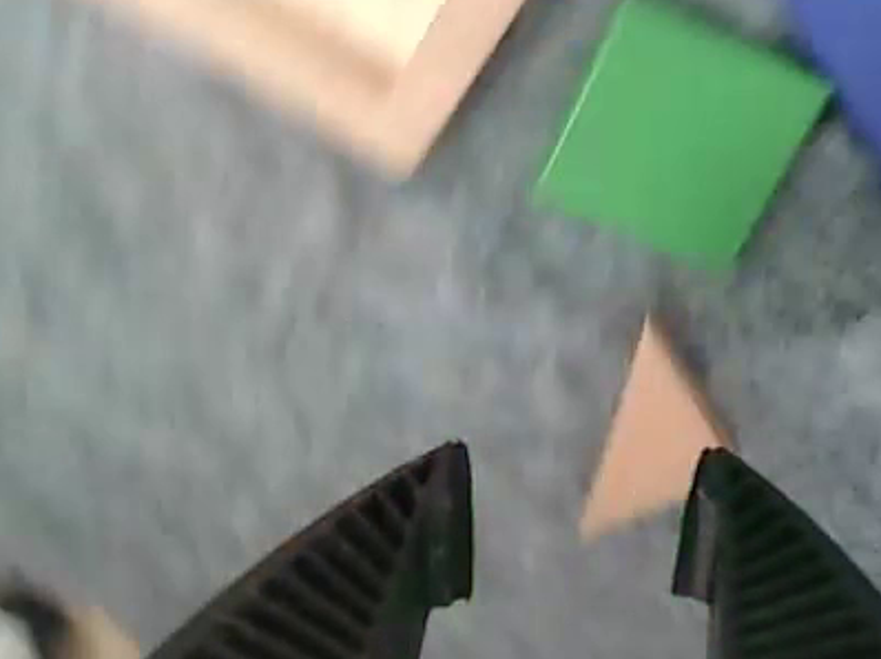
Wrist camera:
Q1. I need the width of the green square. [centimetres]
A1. about 3cm

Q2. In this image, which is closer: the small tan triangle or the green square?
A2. the green square

